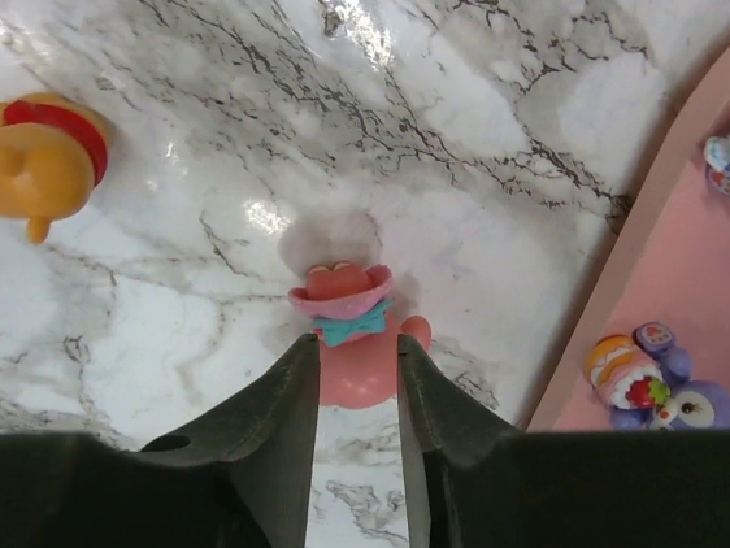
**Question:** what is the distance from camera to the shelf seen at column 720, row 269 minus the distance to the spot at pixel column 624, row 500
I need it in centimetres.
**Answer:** By about 18.5 cm.

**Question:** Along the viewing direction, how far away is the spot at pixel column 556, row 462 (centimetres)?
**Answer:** Approximately 3.2 cm.

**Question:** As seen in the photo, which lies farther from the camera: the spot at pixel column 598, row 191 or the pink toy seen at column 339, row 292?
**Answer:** It's the spot at pixel column 598, row 191.

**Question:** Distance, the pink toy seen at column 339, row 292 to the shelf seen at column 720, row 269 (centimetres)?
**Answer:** About 16.7 cm apart.

